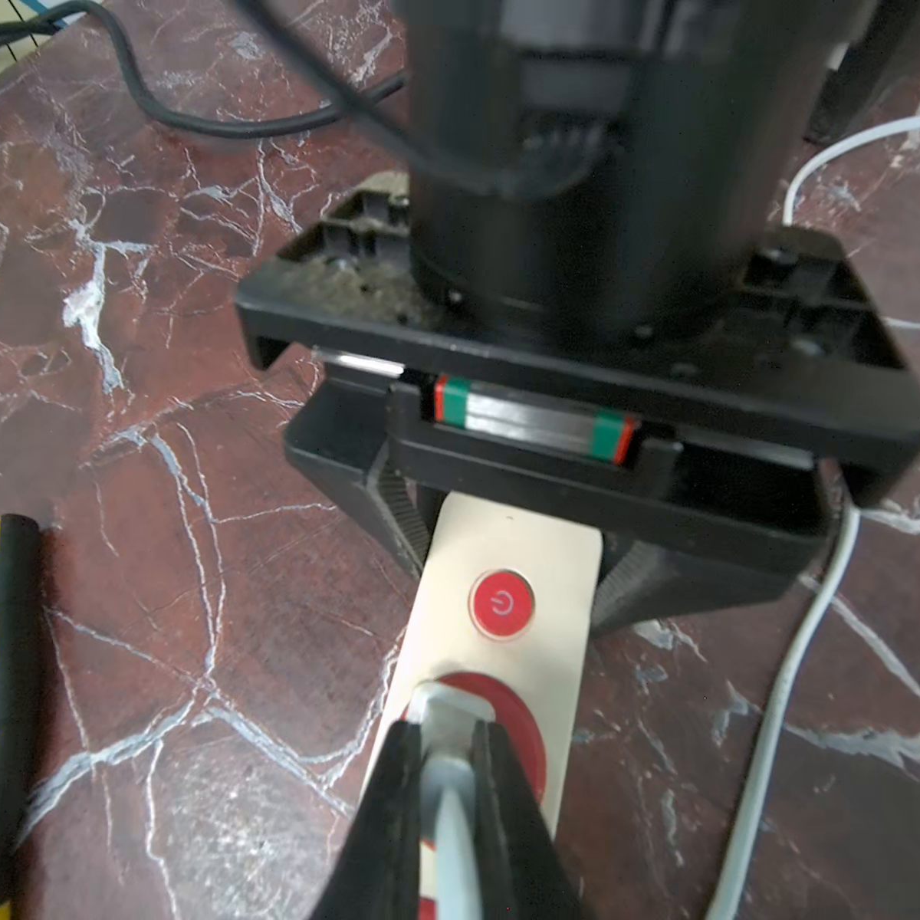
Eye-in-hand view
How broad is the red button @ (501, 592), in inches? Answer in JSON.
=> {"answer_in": 0.6}
